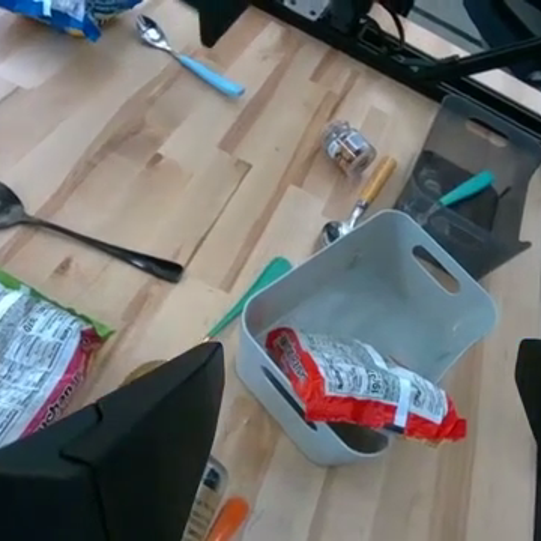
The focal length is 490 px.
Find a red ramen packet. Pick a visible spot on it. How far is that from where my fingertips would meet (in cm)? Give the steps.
Where the fingertips would meet: at (372, 360), depth ≈ 11.0 cm
Red ramen packet: at (359, 394), depth ≈ 30.2 cm
Forward = object depth - fingertip depth = 30.2 - 11.0 = 19.2 cm
Right of the fingertips ≈ 1.0 cm
Down from the fingertips ≈ 5.5 cm
Straight-line distance = sqrt(forward^2 + right^2 + down^2) = sqrt(19.2^2 + 1.0^2 + 5.5^2) = 20.0 cm
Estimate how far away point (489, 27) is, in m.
1.692
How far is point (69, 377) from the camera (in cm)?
32.0
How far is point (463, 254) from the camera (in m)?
0.544
